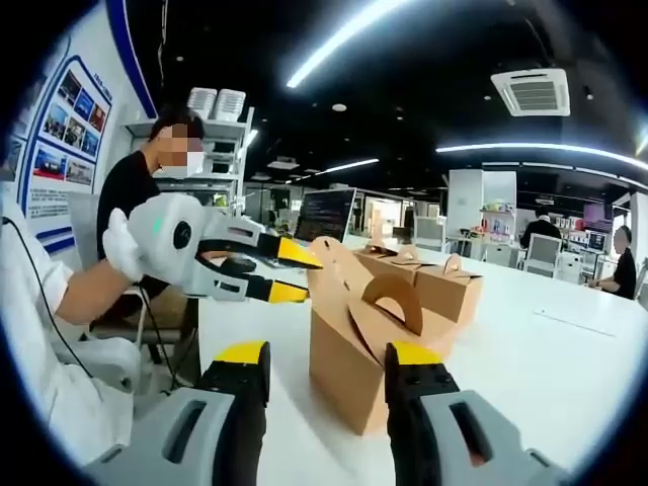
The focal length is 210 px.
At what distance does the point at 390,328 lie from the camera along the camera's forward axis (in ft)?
0.464

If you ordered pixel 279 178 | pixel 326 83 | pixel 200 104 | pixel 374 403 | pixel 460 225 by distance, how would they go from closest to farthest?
pixel 374 403 < pixel 200 104 < pixel 326 83 < pixel 460 225 < pixel 279 178

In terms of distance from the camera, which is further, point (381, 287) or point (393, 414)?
point (381, 287)

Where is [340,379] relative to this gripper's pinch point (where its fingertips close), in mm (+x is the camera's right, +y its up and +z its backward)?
(-1, -49, -13)

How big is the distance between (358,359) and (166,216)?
162mm

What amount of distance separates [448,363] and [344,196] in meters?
0.663

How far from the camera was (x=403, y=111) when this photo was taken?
2789mm

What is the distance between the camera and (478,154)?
355.8 cm

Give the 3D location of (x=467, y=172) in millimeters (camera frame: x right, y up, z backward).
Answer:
(3480, 1782, -4264)

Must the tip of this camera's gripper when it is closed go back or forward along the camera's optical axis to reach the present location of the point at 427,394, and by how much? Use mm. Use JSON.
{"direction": "back", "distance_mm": 71}

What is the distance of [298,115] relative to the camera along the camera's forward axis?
3.350m

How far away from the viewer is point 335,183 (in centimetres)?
586.2

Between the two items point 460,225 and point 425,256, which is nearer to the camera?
point 425,256

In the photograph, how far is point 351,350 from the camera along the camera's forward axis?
0.421ft

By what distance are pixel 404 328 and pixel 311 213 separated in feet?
2.697

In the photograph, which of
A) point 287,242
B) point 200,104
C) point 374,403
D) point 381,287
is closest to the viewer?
point 374,403

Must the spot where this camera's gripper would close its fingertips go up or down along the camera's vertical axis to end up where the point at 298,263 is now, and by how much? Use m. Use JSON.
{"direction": "up", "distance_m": 0.036}

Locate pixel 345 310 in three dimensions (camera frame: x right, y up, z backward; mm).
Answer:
(16, -57, -176)

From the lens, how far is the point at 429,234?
269.5cm

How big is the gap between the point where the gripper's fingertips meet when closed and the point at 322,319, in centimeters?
3.9

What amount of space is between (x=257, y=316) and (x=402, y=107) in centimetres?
350.0

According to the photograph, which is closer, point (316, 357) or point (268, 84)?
point (316, 357)

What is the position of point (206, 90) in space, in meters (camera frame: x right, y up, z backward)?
(-1.319, 1.669, -1.577)

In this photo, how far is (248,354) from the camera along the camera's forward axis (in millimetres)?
86

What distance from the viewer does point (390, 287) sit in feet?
0.520

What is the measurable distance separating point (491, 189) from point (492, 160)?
121.8 centimetres

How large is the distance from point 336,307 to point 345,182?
590.3cm
